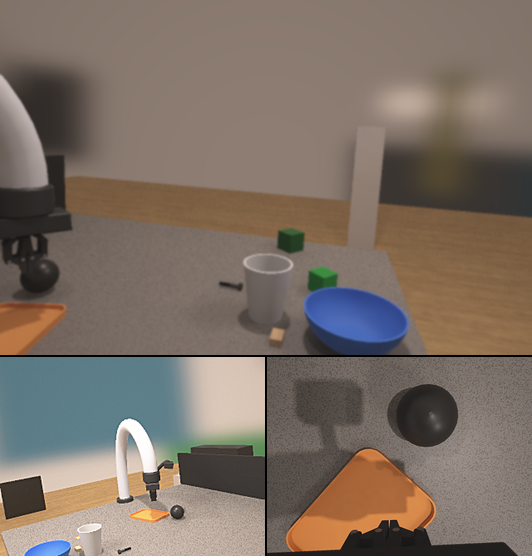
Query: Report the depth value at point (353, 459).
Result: Point (353, 459) sits 7.8 inches from the camera.
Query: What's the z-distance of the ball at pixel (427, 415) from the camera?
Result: Seen from the camera, the ball at pixel (427, 415) lies at a depth of 5.7 inches.
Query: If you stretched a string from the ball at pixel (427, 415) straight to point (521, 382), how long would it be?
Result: A string stretched from the ball at pixel (427, 415) to point (521, 382) would measure 5.0 inches.
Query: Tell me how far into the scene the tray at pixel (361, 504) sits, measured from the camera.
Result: The camera is separated from the tray at pixel (361, 504) by 8.4 inches.
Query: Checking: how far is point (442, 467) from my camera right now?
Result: Looking through the camera, point (442, 467) is about 8.2 inches away.
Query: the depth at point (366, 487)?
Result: The distance between the lens and point (366, 487) is 8.3 inches.
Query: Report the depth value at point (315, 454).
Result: Point (315, 454) has a depth from the camera of 8.2 inches.
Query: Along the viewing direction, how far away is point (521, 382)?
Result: Relative to the camera, point (521, 382) sits at a depth of 7.7 inches.
